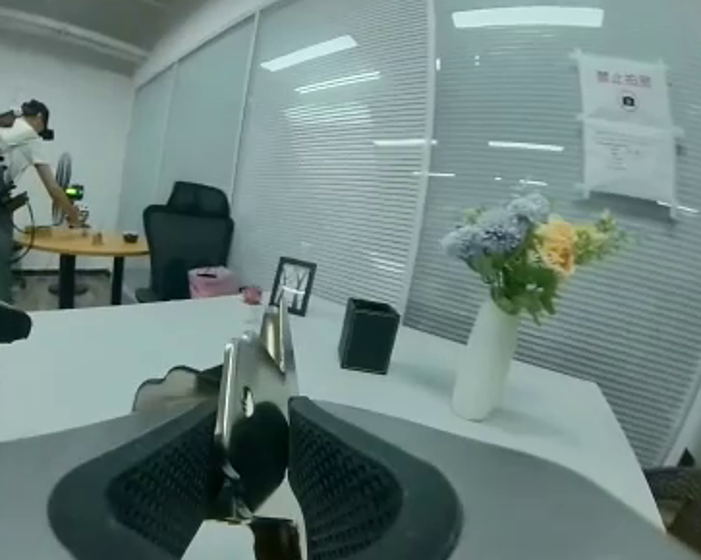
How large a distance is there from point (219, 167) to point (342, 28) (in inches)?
42.49

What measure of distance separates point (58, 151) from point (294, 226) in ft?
9.888

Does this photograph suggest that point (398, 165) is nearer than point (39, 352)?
No

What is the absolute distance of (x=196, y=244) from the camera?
135.8cm

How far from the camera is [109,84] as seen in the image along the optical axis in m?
2.157

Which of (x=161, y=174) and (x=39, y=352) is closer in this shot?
(x=39, y=352)

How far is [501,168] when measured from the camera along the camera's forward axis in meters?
0.951

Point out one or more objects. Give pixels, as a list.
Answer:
- metal clip (248, 379)

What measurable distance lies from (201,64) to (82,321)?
7.429 feet

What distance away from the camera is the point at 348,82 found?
3.860 feet

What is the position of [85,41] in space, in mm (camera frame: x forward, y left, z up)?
(1648, 2590, 2594)

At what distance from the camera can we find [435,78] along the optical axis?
1007mm

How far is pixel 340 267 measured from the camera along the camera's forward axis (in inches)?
49.38

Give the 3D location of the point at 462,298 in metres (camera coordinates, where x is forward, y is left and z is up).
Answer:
(1.041, -0.387, -0.064)

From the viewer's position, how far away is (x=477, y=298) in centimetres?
101.7

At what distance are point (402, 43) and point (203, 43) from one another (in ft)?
5.641

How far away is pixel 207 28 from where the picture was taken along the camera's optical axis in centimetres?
166.4
